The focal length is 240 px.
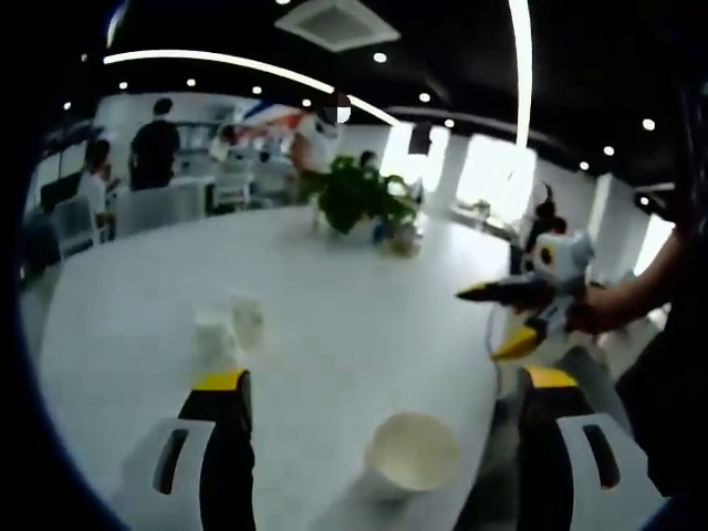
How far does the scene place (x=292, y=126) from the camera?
4.545 metres

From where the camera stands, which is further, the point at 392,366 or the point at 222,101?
the point at 222,101

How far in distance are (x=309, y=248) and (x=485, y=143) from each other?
5000mm

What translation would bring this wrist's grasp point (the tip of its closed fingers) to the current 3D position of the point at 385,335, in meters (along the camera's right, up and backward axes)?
(0.014, -0.064, -0.294)

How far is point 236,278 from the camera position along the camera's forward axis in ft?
1.561

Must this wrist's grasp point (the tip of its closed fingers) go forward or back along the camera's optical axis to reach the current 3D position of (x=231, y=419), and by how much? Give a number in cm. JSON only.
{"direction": "back", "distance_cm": 6.5}

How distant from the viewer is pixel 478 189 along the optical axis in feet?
14.621

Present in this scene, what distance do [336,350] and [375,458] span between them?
0.237m

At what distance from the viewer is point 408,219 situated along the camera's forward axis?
2.730 feet

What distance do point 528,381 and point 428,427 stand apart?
4.37 inches

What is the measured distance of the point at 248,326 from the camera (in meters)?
0.301

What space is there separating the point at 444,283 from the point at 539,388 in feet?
2.063

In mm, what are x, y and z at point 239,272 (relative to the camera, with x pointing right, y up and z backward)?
(-339, -1, -500)

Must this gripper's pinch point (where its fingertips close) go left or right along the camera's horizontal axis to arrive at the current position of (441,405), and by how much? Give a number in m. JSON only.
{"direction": "right", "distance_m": 0.092}

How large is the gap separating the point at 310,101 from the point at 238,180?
357.4 cm

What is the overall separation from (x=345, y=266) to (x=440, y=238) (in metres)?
0.724

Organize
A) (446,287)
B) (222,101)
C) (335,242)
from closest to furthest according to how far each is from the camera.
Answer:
1. (446,287)
2. (335,242)
3. (222,101)

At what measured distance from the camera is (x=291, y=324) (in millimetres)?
389

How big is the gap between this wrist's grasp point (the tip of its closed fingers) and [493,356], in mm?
143

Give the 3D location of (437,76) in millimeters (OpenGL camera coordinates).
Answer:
(905, 3047, -2655)

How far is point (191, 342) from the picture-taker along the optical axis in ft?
0.901

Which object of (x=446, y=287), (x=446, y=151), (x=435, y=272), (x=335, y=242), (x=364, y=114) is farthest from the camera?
(x=364, y=114)

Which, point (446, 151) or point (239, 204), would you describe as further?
point (446, 151)

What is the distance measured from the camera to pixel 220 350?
24.0 centimetres

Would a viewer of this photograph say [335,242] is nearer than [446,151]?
Yes

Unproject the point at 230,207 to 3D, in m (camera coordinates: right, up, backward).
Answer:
(-1.821, 0.795, -2.394)

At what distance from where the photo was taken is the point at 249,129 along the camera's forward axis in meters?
3.789
